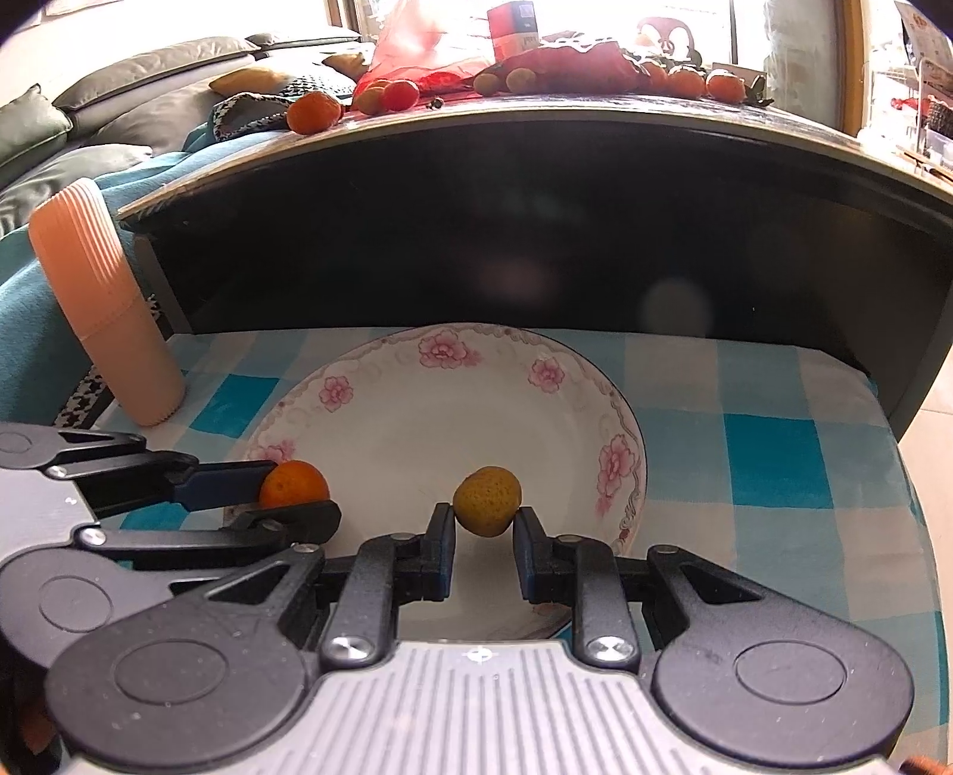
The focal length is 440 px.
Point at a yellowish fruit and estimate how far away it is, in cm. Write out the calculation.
Location: (487, 501)
Edge pixels: (470, 531), (503, 469)
Apparent size = √((503 − 470)² + (531 − 469)²) = 70 px
Actual size ≈ 2.3 cm
Depth = focal length × actual size ÷ apparent size = 440 × 2.3 ÷ 70 = 14.5 cm
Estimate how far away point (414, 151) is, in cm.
19.3
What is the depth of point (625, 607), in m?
0.069
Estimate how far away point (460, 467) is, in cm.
20.3
